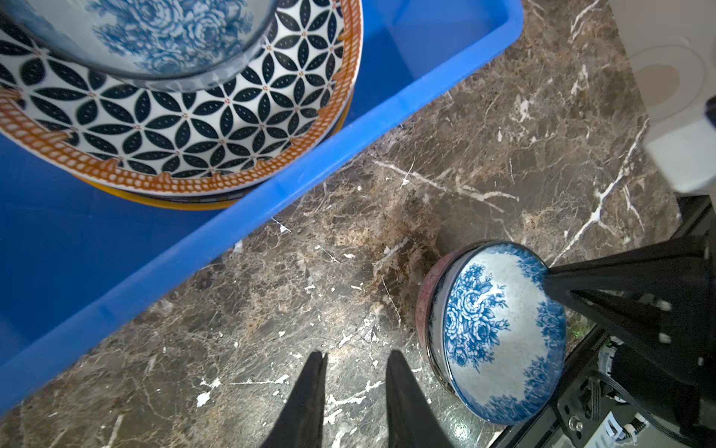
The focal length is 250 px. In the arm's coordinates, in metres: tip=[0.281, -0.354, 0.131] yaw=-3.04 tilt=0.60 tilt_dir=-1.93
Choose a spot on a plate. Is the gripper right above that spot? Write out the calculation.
Plate: at (194, 128)
Spot straight below the gripper: (309, 299)
Error right in the image ≈ -0.077 m
Error up in the image ≈ 0.111 m
Image right, in the arm's axes = (cos(yaw), sin(yaw)) = (cos(-3.04), sin(-3.04)) = (-0.995, -0.101)
Image up, in the arm's axes = (-sin(yaw), cos(yaw)) = (0.101, -0.995)
Move = error right × image right + error up × image up = -0.077 × (-0.995, -0.101) + 0.111 × (0.101, -0.995) = (0.088, -0.103) m
Target = tip + move = (0.281, -0.354) + (0.088, -0.103) = (0.369, -0.457) m
Distance to move = √(0.088² + (-0.103)²) = 0.135 m
Lined up (within 0.02 m)? 0.135 ≥ 0.02, so no
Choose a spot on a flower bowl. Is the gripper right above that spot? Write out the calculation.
Flower bowl: at (166, 34)
Spot straight below the gripper: (309, 299)
Error right in the image ≈ -0.090 m
Error up in the image ≈ 0.156 m
Image right, in the arm's axes = (cos(yaw), sin(yaw)) = (cos(-3.04), sin(-3.04)) = (-0.995, -0.101)
Image up, in the arm's axes = (-sin(yaw), cos(yaw)) = (0.101, -0.995)
Move = error right × image right + error up × image up = -0.090 × (-0.995, -0.101) + 0.156 × (0.101, -0.995) = (0.105, -0.146) m
Target = tip + move = (0.281, -0.354) + (0.105, -0.146) = (0.386, -0.500) m
Distance to move = √(0.105² + (-0.146)²) = 0.180 m
Lined up (within 0.02 m)? 0.180 ≥ 0.02, so no
